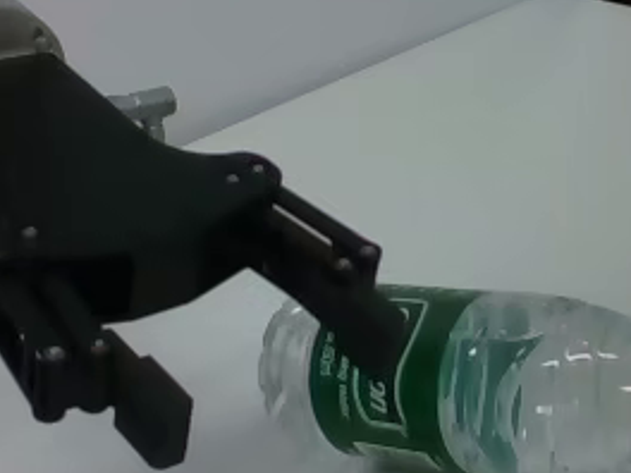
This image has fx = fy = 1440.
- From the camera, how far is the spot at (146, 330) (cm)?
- 65.4 centimetres
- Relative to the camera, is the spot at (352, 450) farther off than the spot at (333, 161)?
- no
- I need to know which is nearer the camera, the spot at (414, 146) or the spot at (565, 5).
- the spot at (414, 146)
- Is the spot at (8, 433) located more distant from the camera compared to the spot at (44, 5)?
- no
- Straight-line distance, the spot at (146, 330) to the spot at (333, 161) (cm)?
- 17.0 centimetres
